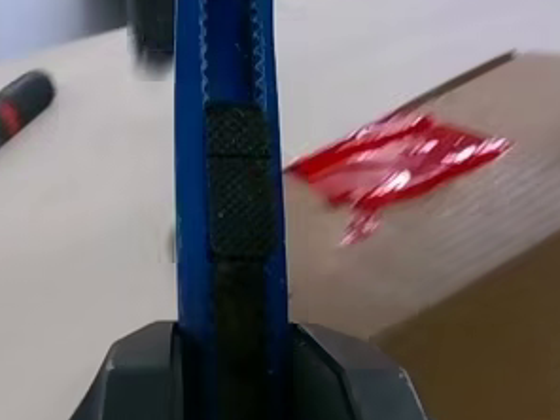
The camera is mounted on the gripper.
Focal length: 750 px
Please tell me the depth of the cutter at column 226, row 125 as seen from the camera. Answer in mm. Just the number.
103
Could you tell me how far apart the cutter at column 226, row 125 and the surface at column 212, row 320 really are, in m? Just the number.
0.028
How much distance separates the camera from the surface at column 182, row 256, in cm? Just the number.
9.8
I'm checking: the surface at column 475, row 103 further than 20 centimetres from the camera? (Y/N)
Y
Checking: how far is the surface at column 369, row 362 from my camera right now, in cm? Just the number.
8.2
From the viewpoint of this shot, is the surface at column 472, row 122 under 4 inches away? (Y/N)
N
